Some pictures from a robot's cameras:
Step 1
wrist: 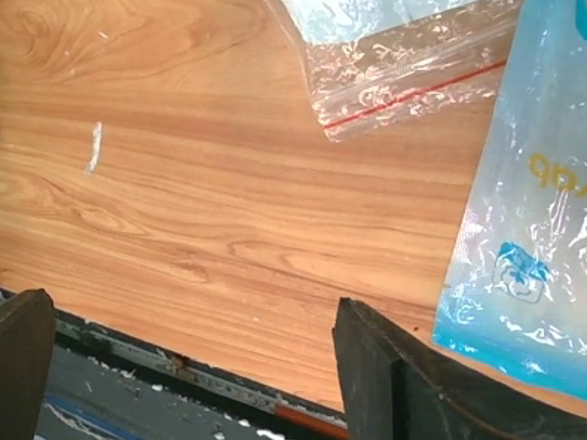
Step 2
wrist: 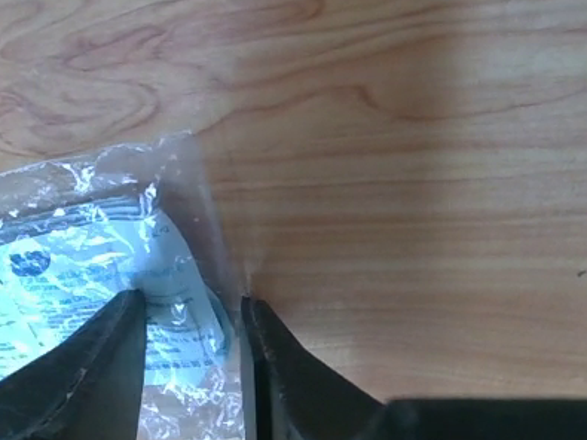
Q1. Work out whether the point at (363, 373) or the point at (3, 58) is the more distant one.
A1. The point at (363, 373)

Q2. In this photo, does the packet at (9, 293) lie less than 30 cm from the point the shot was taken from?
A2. Yes

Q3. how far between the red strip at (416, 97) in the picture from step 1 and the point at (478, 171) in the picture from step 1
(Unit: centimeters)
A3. Approximately 2.7 cm

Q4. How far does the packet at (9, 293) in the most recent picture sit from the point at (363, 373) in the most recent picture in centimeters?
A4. Approximately 8.9 cm

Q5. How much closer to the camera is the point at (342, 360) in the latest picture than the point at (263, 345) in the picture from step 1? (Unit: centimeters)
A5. 12.3 cm

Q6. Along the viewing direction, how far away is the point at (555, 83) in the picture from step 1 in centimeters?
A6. Approximately 14.9 cm

